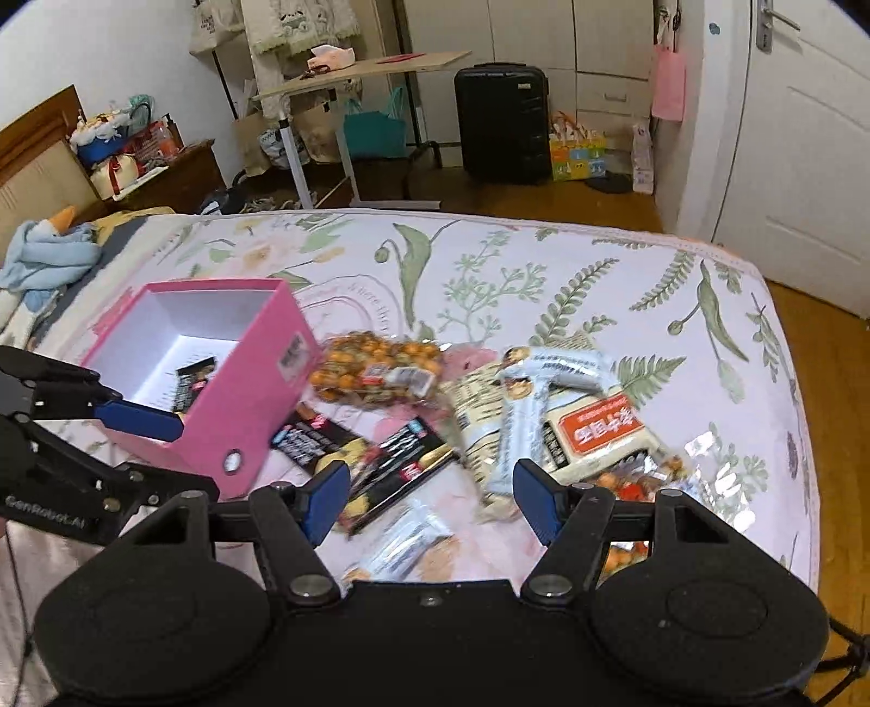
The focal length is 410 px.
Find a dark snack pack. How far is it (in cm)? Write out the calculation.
Pixel: (415, 452)
Endpoints: (371, 454), (403, 496)
Size in pixels = sqrt((403 - 371)^2 + (496 - 454)^2) = 53 px
Real size: about 4.6 cm
Distance = focal length * real size / size in pixels = 410 * 4.6 / 53 = 35.6 cm
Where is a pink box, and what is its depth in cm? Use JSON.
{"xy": [252, 325], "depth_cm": 34.0}
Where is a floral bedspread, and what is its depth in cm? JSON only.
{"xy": [687, 322], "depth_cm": 40.5}
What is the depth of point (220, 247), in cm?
70.2
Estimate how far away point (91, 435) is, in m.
0.45
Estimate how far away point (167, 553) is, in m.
0.06
